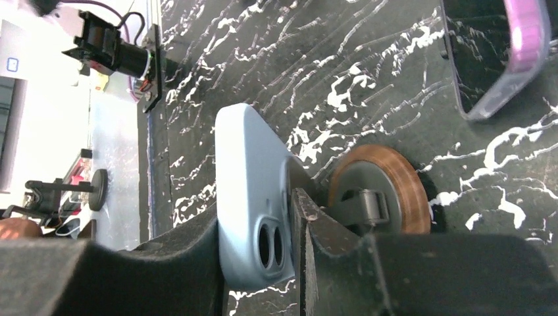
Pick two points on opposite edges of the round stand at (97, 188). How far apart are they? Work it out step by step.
Real size: about 10.7 cm
Opposite edges: (94, 210), (101, 169)
Apparent size = sqrt((101 - 94)^2 + (210 - 169)^2) = 42 px
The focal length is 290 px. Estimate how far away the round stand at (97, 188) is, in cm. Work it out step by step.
Depth = focal length * real size / apparent size = 290 * 10.7 / 42 = 73.9 cm
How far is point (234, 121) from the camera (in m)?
0.114
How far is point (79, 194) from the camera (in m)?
0.852
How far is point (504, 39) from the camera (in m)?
0.106
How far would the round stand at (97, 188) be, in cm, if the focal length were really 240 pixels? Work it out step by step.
Depth = focal length * real size / apparent size = 240 * 10.7 / 42 = 61.1 cm
